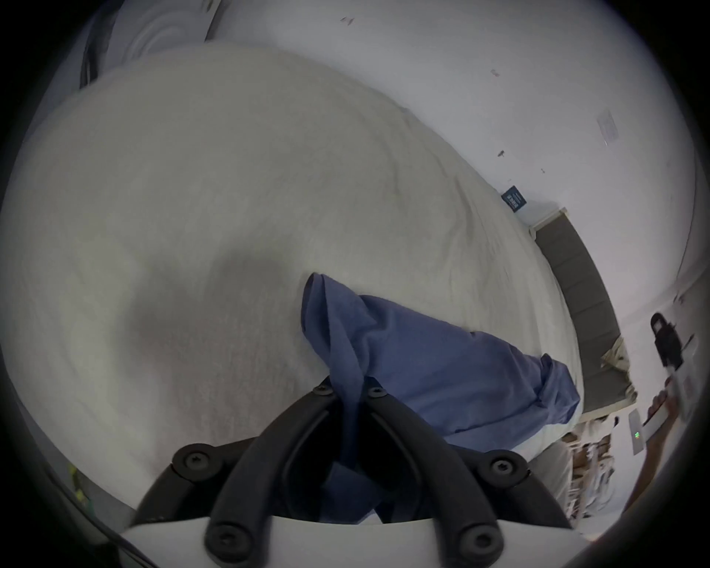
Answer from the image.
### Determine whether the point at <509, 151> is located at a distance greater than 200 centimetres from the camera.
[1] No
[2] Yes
[1] No

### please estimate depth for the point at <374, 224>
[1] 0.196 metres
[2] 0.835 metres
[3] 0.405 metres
[1] 0.196 metres

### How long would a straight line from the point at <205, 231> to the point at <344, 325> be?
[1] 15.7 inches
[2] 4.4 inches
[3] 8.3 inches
[2] 4.4 inches

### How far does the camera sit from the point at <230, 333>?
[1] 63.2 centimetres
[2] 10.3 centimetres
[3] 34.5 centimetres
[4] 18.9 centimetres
[2] 10.3 centimetres

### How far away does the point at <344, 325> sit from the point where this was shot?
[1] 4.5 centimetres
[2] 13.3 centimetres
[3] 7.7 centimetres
[2] 13.3 centimetres

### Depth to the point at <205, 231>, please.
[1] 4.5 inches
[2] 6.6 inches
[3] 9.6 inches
[1] 4.5 inches

